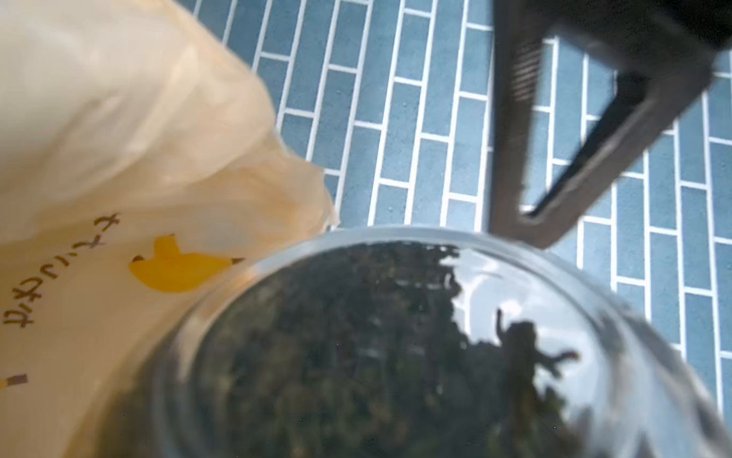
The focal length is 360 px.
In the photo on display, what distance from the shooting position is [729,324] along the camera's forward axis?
0.417 m

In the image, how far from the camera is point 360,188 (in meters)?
0.457

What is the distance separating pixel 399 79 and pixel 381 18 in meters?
0.084

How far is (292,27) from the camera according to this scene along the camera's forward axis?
492 millimetres

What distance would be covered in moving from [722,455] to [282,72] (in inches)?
20.30

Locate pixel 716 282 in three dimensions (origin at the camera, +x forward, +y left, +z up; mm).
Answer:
(424, -440, -62)

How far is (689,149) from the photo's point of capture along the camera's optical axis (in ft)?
1.458

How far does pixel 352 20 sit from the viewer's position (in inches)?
19.01

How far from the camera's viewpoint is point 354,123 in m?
0.468

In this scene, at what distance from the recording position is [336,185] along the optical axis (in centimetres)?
46.1

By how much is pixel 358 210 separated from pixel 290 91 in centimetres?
17.3

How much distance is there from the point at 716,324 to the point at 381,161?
1.493ft

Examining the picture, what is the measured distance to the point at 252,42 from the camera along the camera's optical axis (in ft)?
1.629

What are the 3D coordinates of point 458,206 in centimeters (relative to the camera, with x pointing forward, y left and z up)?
(44.8, -11.7, 2.6)

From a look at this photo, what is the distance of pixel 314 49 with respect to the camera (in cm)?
48.3

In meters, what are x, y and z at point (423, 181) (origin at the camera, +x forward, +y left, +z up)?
(0.454, -0.074, 0.055)

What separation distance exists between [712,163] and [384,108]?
1.412 feet

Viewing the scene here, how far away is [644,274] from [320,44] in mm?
495
